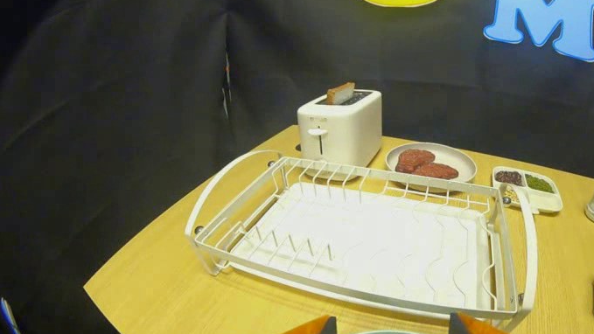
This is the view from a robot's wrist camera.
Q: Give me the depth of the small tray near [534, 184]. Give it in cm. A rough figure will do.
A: It's about 45 cm away.
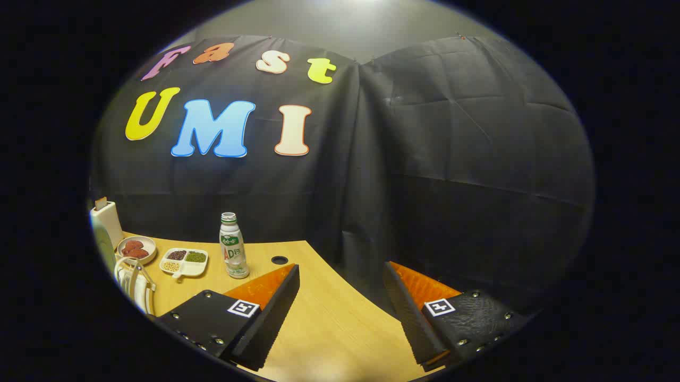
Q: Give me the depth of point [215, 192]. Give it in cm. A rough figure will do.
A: It's about 60 cm away.
